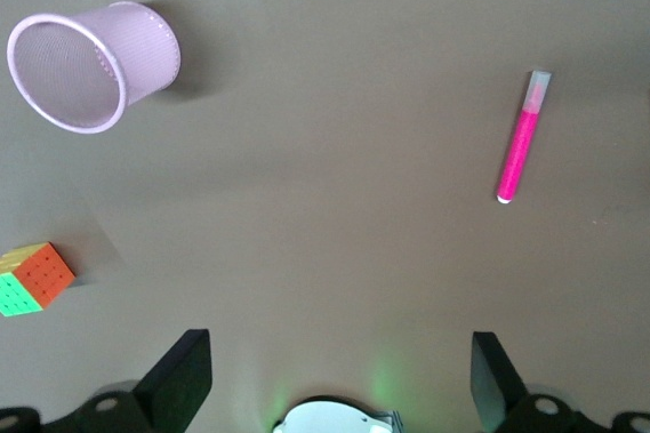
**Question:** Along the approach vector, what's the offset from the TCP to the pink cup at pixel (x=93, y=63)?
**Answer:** 25.5 cm

